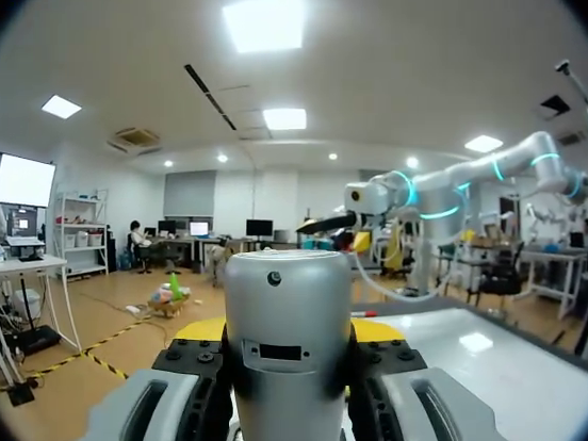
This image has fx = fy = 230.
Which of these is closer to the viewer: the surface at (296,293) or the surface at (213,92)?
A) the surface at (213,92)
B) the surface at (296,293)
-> B)
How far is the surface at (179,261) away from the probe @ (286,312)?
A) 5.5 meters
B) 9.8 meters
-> A)
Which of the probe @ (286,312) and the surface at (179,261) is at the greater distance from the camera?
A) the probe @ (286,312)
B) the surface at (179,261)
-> B)
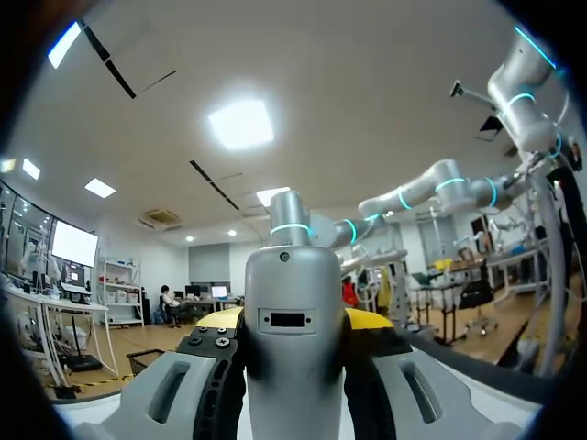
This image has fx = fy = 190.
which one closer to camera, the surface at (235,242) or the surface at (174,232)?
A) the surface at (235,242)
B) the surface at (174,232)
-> B)
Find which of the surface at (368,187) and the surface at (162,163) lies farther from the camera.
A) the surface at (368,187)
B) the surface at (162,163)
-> A)
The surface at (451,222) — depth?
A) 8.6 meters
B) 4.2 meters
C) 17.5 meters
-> B)
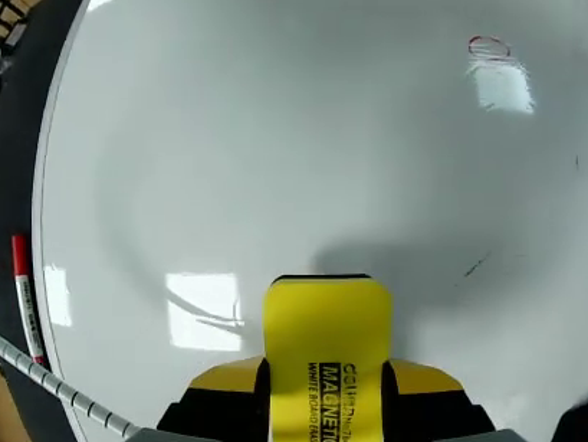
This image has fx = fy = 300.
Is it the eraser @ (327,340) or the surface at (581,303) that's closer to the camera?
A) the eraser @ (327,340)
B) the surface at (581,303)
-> A)
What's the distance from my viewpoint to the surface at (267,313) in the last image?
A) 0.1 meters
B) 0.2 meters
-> A)
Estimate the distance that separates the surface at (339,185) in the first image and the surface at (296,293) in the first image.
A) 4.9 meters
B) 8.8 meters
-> A)
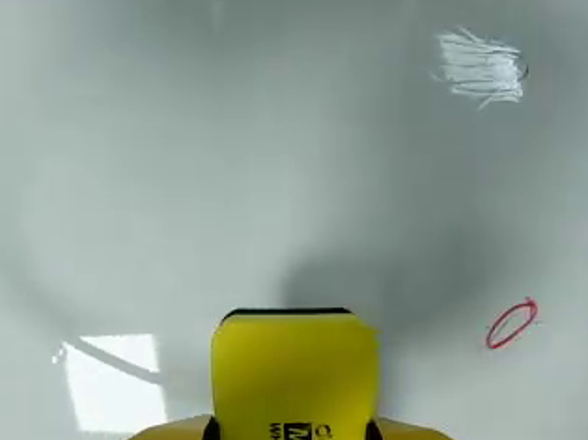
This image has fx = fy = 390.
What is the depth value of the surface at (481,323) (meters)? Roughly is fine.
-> 0.2 meters
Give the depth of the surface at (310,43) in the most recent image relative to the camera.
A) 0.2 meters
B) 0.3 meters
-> A)
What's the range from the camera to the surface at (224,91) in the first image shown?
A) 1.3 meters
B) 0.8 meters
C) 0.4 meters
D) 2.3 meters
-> D)
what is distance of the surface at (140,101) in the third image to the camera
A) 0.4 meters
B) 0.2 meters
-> B)
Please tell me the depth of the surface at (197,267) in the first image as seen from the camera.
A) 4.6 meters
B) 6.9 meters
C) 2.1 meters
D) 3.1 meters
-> A)
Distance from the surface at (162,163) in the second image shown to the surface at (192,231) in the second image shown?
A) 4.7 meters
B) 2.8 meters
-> B)
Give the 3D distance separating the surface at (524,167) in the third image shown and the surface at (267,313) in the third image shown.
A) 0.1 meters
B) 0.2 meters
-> B)
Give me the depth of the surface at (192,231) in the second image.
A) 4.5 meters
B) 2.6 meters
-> A)
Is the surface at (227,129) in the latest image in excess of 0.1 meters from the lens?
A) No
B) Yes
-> B)
